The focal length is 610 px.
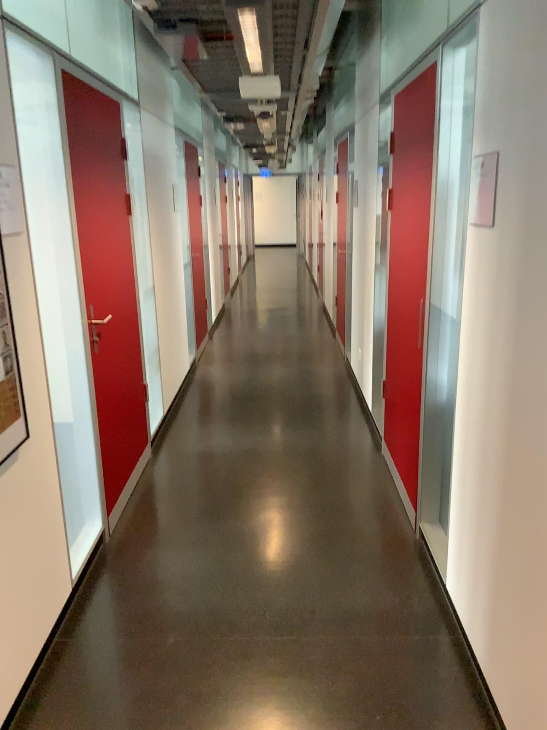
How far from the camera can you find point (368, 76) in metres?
3.98

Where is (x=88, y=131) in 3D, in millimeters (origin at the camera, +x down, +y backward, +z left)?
(-1095, -2821, 867)

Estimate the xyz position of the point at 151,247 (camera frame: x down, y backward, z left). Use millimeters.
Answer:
(-782, -4044, 820)

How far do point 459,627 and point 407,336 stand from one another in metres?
1.38

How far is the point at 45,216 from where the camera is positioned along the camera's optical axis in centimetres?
233

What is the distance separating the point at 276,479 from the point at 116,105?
2.24 metres

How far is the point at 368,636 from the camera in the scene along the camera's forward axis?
228 centimetres

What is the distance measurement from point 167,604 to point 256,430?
1.89 metres

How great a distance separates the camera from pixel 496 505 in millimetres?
1798

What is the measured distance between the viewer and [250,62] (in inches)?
108

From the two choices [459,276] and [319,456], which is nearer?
[459,276]

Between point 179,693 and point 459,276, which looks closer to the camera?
point 179,693

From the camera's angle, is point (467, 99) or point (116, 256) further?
point (116, 256)

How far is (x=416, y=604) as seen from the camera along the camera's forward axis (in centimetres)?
244

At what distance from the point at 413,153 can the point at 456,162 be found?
0.43 m

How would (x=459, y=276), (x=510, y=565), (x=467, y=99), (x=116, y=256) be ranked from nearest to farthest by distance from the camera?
(x=510, y=565) < (x=467, y=99) < (x=459, y=276) < (x=116, y=256)

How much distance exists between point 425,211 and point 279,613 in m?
1.83

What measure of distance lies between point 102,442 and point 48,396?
2.51ft

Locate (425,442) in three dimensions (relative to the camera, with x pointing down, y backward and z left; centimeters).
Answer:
(36, -282, -70)

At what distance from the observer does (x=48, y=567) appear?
221 cm

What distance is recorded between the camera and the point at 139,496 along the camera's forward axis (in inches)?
134

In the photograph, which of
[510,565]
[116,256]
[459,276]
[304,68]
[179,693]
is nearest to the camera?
[510,565]

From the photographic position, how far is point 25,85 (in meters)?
2.09
